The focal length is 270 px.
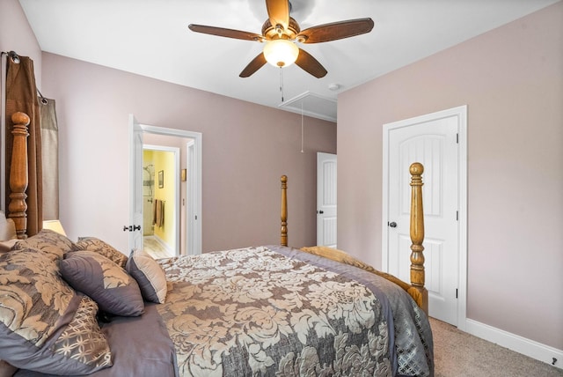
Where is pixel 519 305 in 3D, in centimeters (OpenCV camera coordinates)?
(192, 94, 219)

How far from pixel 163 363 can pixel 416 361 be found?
121 cm

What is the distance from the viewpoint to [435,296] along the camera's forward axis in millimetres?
2746

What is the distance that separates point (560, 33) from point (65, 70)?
4346 millimetres

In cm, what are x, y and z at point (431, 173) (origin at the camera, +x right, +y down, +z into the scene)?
(153, -15, 279)

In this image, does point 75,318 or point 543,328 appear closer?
point 75,318

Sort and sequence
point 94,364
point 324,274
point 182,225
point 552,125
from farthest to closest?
point 182,225, point 552,125, point 324,274, point 94,364

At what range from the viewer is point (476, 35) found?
2436mm

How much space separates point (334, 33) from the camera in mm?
1770

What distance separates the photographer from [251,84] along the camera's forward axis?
3.51 meters

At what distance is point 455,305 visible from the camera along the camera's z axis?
2584 millimetres

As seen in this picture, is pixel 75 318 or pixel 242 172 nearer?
pixel 75 318

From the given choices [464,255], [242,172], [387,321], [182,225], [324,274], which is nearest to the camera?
[387,321]

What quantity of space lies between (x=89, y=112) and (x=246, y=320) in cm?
294

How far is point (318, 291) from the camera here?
55.8 inches

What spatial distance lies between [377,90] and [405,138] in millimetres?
730

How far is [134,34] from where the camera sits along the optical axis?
2.40 m

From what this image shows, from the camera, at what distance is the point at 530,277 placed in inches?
84.0

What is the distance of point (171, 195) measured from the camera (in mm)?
5570

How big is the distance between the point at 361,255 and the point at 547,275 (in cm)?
174

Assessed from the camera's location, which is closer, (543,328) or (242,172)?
(543,328)

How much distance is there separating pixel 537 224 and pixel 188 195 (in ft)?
12.2

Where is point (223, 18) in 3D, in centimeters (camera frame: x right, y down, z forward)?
(-47, -137, 219)
